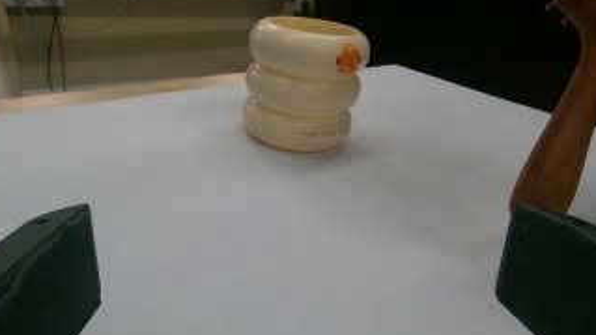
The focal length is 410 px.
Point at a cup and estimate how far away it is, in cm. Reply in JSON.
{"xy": [311, 51], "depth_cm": 31.0}
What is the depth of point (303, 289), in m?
0.218
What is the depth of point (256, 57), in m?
0.338
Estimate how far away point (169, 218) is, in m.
0.259
